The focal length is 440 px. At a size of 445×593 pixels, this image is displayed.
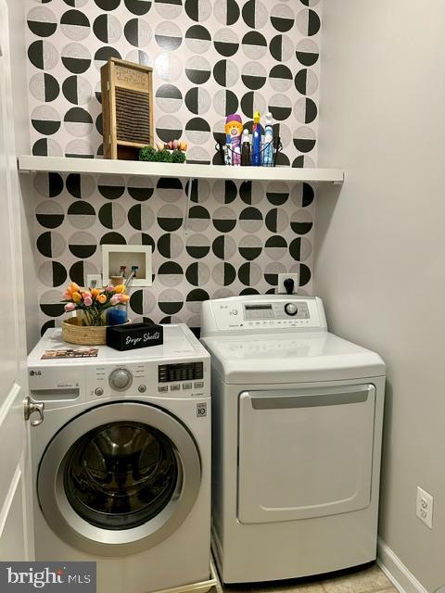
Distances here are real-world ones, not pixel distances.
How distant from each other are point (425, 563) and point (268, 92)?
7.39ft

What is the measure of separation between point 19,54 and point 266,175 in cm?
118

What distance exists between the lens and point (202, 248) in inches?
92.8

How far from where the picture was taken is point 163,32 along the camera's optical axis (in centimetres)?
218

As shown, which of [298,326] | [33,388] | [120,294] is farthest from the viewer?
[298,326]

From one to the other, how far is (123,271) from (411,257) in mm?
1359

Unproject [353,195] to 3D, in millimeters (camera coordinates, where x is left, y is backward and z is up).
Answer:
(-615, -2064, 472)

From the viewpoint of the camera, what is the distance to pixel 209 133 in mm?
2297

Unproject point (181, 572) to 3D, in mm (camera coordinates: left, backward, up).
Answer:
(164, -1749, -1096)

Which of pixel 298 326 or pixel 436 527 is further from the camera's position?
pixel 298 326

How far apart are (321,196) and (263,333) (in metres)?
0.82

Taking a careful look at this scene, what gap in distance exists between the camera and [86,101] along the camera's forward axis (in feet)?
6.98

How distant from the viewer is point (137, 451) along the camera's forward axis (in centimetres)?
180

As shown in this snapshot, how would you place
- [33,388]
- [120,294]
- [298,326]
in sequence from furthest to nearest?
1. [298,326]
2. [120,294]
3. [33,388]

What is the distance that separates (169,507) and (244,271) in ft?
4.07

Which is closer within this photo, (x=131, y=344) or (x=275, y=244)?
(x=131, y=344)

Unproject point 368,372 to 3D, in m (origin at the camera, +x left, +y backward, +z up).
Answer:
(-0.58, -1.75, -0.30)

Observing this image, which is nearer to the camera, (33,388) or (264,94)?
(33,388)

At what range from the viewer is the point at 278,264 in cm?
247

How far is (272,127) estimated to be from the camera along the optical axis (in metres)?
2.22

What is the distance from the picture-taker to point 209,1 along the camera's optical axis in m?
2.22

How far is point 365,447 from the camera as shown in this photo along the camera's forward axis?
1783 millimetres

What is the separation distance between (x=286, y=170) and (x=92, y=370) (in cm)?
126
